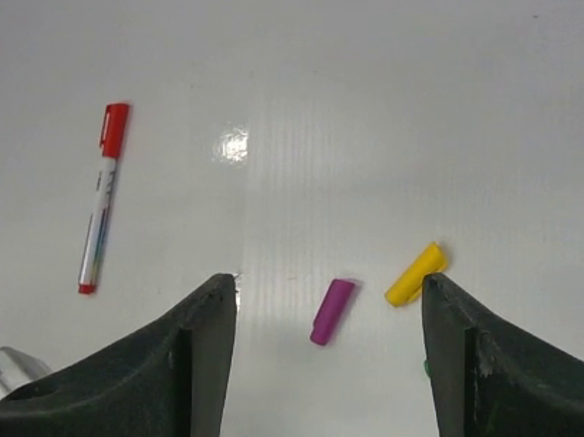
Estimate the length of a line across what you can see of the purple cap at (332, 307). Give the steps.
Real size ≈ 4.0 cm
Edge pixels: (317, 342), (345, 280)
Size in the image = √((345 − 317)² + (342 − 280)²) = 68 px
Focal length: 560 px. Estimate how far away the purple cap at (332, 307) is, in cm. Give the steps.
Depth = focal length × real size / size in the image = 560 × 4.0 / 68 = 32.9 cm
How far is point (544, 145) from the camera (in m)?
0.296
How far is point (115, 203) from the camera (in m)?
0.406
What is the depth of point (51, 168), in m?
0.436
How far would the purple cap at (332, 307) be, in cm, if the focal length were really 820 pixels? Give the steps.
Depth = focal length × real size / size in the image = 820 × 4.0 / 68 = 48.2 cm
